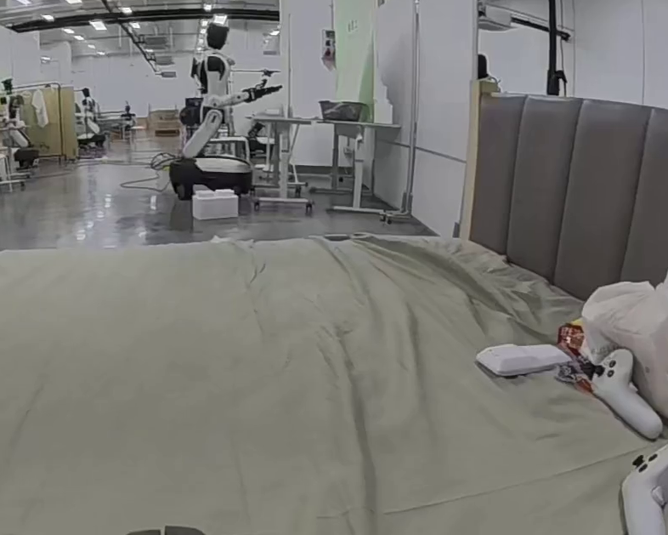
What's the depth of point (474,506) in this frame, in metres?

0.357 metres

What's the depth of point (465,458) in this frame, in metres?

0.414 metres

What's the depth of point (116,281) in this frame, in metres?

0.737 metres

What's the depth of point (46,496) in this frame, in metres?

0.286 metres

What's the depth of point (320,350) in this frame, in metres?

0.577 metres

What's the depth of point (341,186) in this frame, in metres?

4.882 metres

